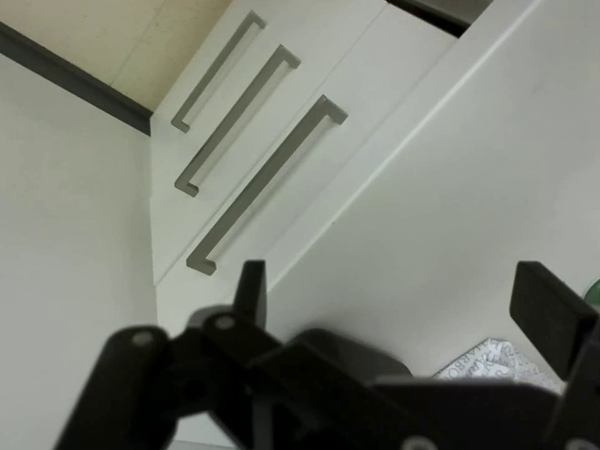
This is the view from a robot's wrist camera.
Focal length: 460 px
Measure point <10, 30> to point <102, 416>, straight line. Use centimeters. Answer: 118.8 centimeters
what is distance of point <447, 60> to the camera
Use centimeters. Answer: 36.1 centimeters
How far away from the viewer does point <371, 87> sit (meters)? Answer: 0.455 meters
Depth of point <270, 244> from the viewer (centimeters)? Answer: 46.6 centimeters
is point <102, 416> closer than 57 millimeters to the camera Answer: no
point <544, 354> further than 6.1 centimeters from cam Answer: yes
